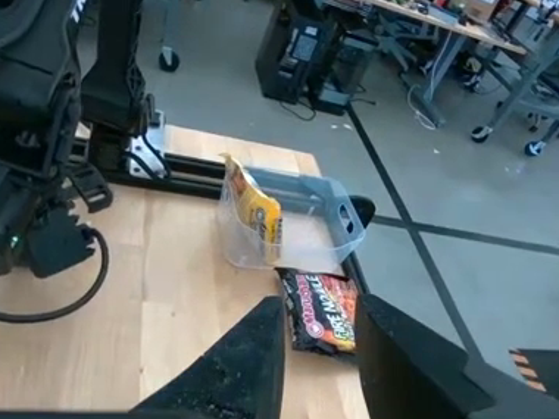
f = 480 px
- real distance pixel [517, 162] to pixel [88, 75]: 3.72 m
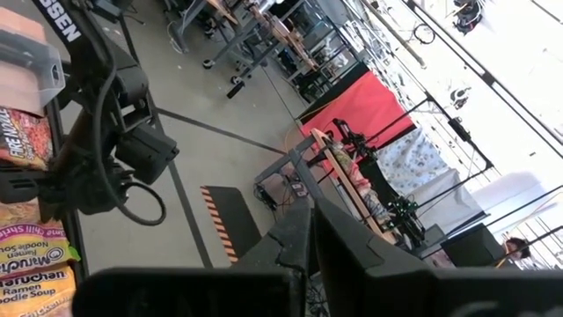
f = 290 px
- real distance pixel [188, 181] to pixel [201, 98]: 1.32 m
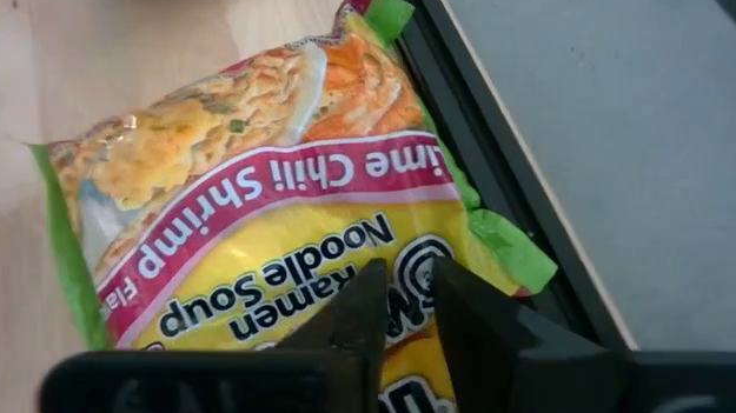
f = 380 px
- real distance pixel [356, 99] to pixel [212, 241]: 0.06 m
